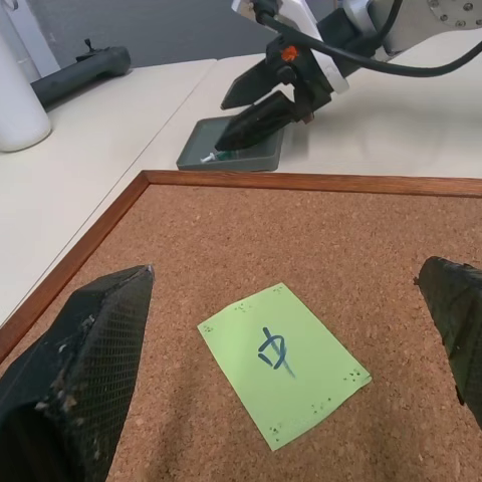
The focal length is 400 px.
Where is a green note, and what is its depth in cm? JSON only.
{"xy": [291, 377], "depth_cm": 17.7}
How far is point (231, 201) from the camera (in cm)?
28.8
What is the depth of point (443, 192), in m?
0.248
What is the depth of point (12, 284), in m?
0.276
